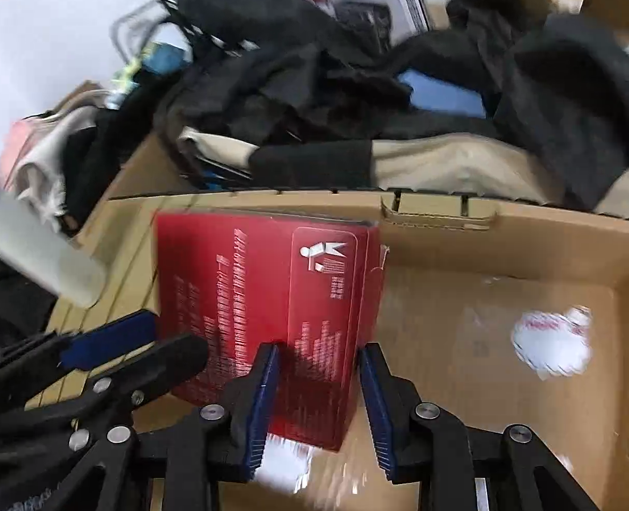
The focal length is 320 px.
Pixel <492, 30> is at a depth of 31 centimetres.
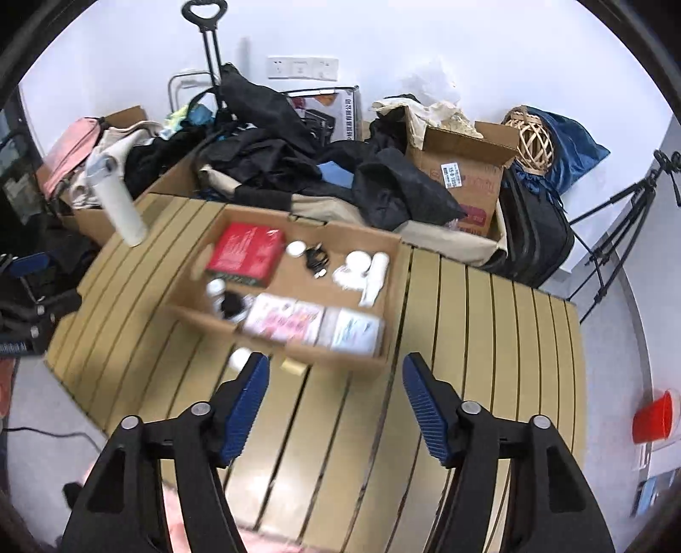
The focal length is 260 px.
Pixel <406, 122> is at a depth of 51 centimetres.
